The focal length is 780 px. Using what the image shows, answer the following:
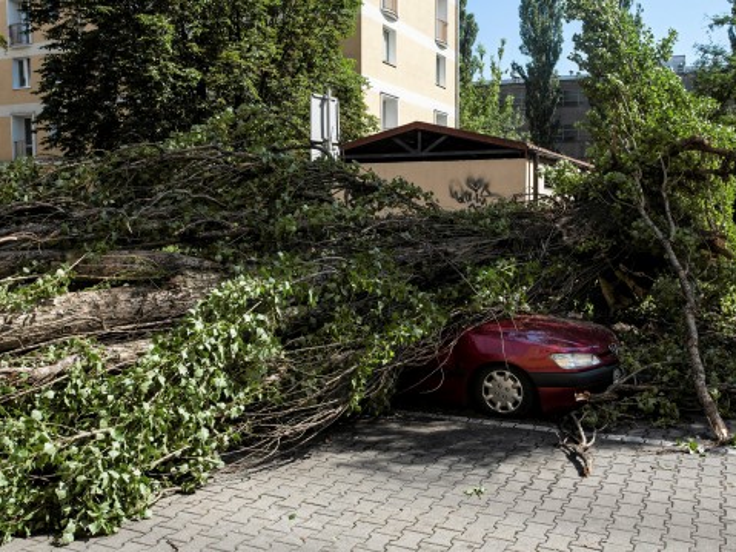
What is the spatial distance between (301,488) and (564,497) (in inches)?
74.1

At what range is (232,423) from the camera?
630 cm

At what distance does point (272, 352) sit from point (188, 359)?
765 millimetres

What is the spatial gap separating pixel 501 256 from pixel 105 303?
4217mm

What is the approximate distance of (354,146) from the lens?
838 inches

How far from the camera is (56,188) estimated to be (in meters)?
8.17

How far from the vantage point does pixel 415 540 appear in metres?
4.72

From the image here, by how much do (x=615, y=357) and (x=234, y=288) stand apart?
12.6 feet

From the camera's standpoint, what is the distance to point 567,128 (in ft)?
196

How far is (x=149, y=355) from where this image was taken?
5448 millimetres

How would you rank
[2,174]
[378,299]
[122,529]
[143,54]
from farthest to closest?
[143,54] → [2,174] → [378,299] → [122,529]

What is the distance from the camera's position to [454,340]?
752 centimetres

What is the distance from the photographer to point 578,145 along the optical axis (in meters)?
59.1

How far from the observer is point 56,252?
22.7ft

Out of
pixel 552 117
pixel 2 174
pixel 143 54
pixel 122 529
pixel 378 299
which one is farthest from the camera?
pixel 552 117

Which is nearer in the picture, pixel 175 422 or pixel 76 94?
pixel 175 422

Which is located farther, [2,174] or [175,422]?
[2,174]

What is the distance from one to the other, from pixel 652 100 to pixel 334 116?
4.41 metres

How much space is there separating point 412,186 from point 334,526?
17.2ft

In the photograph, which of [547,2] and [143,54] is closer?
[143,54]

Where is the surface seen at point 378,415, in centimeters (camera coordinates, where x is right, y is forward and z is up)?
(11, 756, -136)

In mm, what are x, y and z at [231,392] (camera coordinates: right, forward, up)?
(-1026, 5906, -878)

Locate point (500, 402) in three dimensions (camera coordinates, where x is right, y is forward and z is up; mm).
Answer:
(1260, 7385, -1201)
